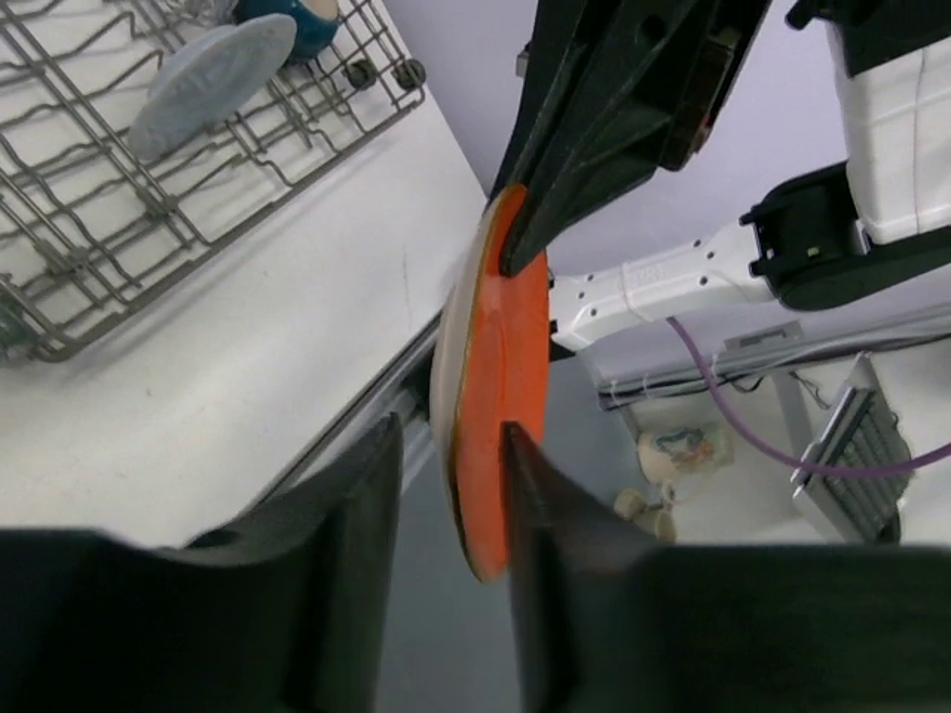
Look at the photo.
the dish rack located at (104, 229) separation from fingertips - 37cm
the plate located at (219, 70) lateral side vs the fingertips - left
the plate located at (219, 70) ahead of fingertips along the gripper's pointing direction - 31cm
